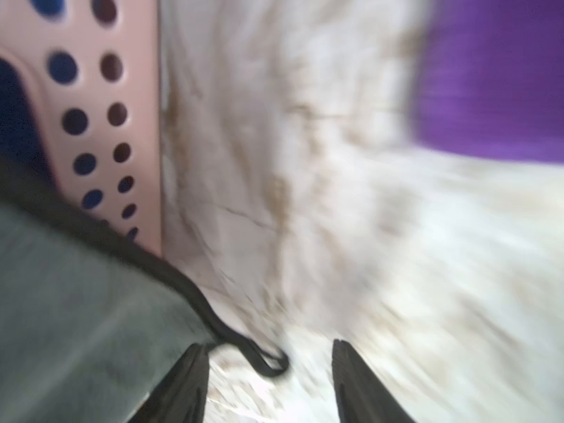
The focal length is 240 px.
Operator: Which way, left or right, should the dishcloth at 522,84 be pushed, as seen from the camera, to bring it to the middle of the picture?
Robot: left
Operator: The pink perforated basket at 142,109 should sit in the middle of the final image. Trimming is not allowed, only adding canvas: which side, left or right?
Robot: left
